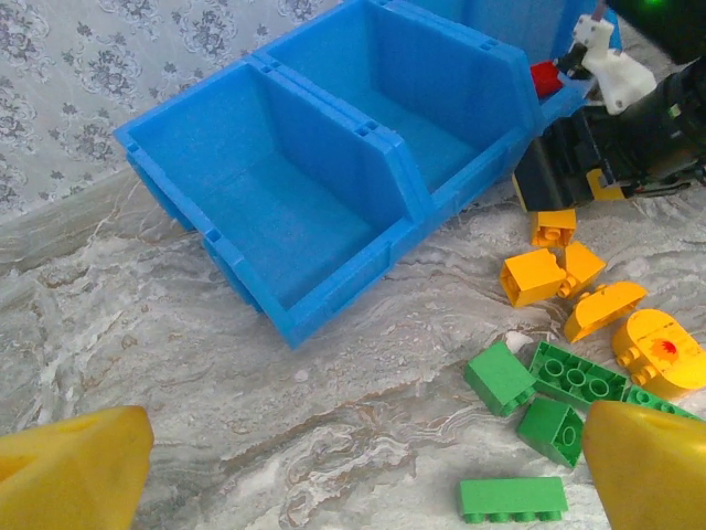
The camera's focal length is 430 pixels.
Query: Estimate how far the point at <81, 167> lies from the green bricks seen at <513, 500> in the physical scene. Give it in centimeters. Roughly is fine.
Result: 56 cm
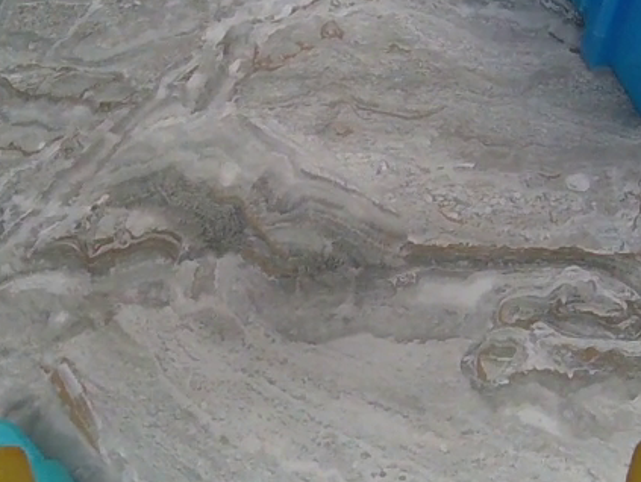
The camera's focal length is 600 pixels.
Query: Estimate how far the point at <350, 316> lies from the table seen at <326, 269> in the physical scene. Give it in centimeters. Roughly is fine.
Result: 3 cm
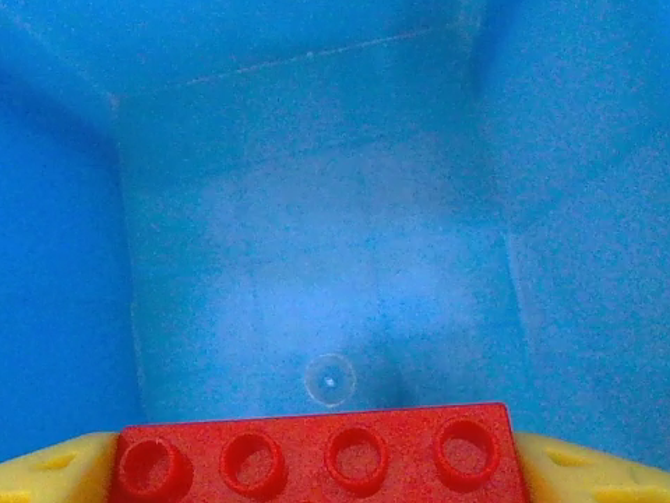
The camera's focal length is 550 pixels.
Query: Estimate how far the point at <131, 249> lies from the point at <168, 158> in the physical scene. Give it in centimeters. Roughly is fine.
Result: 3 cm
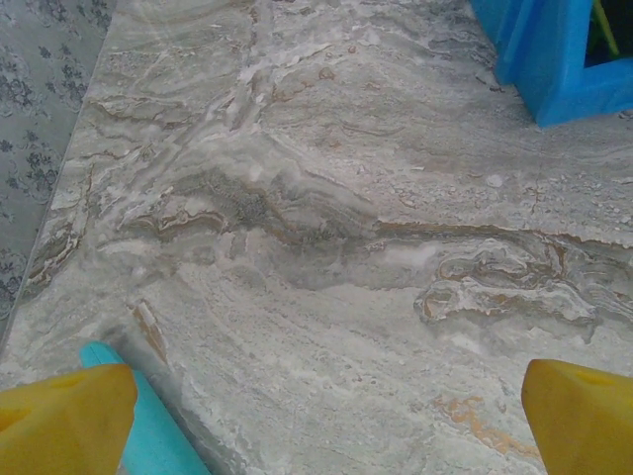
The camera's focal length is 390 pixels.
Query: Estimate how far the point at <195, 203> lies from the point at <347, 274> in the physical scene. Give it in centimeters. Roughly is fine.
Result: 13 cm
